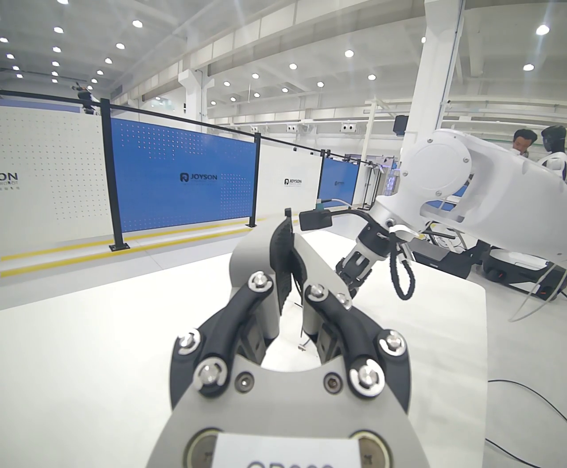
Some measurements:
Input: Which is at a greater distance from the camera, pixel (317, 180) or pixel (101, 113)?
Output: Pixel (317, 180)
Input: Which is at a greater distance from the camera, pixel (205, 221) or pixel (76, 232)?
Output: Pixel (205, 221)
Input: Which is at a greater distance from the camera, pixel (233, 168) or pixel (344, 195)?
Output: Pixel (344, 195)
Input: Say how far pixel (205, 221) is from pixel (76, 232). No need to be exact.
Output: Approximately 1.1 metres
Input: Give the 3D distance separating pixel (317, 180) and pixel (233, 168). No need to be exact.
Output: Approximately 1.5 metres
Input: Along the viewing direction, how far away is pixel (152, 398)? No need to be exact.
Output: Approximately 0.2 metres
